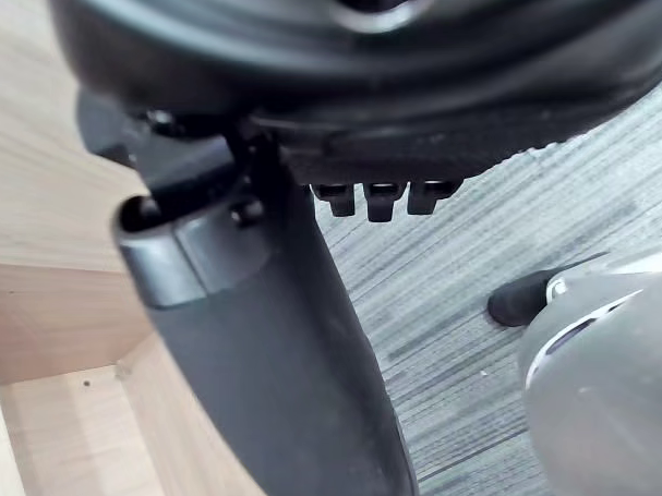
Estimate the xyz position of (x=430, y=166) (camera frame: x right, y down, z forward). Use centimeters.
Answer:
(1.9, -1.6, 6.4)

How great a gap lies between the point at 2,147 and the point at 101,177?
89mm

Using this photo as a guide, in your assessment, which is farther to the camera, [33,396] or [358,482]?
[33,396]

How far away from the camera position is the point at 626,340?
0.434 feet

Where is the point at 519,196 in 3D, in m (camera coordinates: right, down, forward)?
(0.310, -0.084, 0.538)

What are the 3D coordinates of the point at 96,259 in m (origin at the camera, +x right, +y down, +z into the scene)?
(-0.316, 0.016, 0.449)

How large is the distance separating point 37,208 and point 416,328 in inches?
21.60

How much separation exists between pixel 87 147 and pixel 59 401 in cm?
79.1

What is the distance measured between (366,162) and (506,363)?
0.575 meters

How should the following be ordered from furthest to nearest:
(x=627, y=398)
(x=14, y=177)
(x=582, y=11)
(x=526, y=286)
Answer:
(x=526, y=286)
(x=14, y=177)
(x=627, y=398)
(x=582, y=11)

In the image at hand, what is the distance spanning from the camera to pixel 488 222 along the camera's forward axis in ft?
1.813

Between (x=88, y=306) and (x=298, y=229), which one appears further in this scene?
(x=88, y=306)

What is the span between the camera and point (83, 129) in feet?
0.156

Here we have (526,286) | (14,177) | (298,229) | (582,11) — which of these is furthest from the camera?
(526,286)

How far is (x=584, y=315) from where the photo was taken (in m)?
0.191

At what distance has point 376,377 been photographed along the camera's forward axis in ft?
0.257

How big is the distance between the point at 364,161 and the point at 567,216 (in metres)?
0.577

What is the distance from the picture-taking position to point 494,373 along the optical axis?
1.735ft

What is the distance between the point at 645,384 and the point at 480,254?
0.462m

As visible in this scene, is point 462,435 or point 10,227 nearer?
point 10,227

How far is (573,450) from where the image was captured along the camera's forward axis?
0.130m

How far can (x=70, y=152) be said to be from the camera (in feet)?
1.097

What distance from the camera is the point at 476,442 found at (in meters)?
0.530
